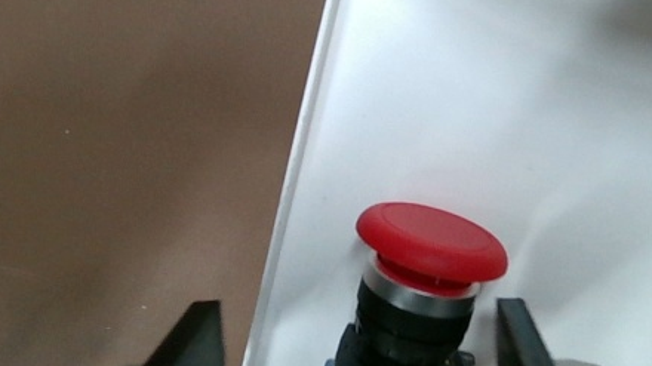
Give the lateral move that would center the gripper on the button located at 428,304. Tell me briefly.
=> 0.019 m right, roughly.
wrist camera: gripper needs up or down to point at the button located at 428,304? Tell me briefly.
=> It's up.
